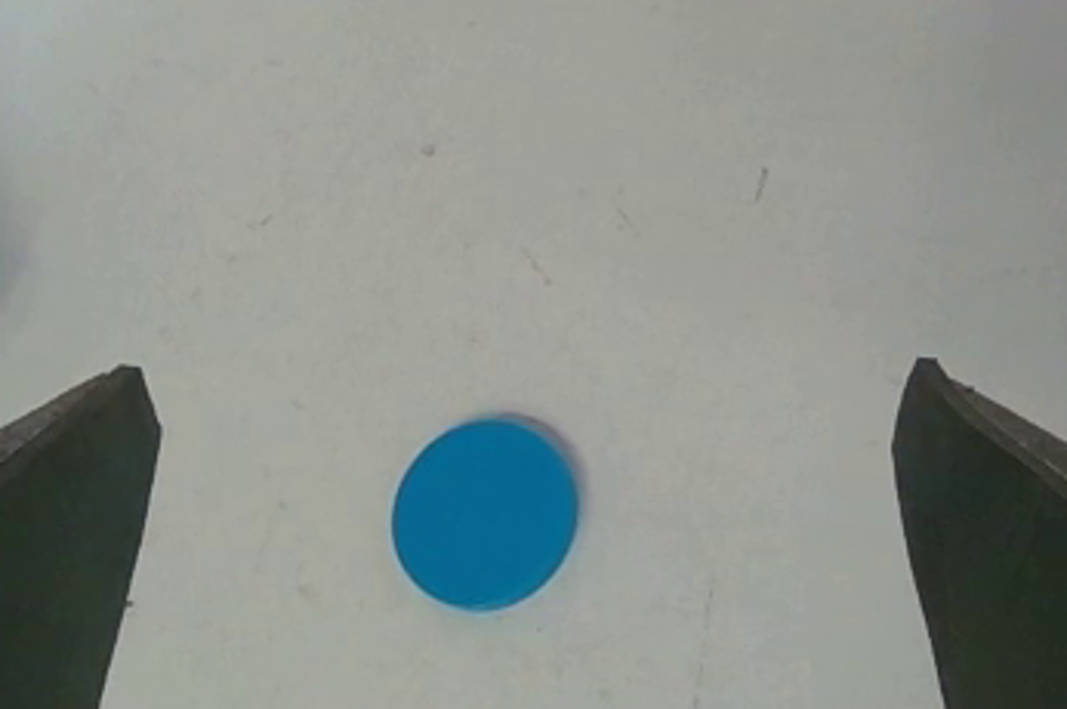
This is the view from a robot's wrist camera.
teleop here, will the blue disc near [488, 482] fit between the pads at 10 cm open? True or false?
True.
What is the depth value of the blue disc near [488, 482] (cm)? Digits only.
35.2
